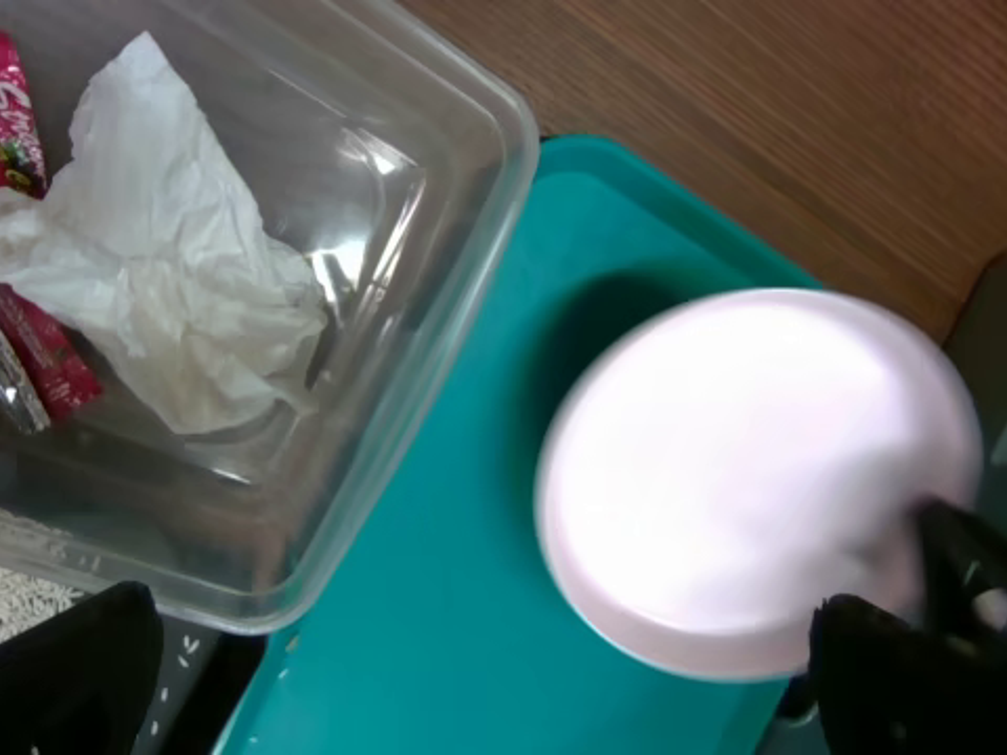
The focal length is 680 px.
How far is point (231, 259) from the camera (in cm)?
25.8
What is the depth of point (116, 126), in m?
0.232
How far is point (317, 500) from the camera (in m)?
0.301
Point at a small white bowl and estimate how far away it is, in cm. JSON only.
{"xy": [764, 426], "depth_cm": 30.8}
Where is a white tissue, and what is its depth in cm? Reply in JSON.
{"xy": [143, 254], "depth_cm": 24.1}
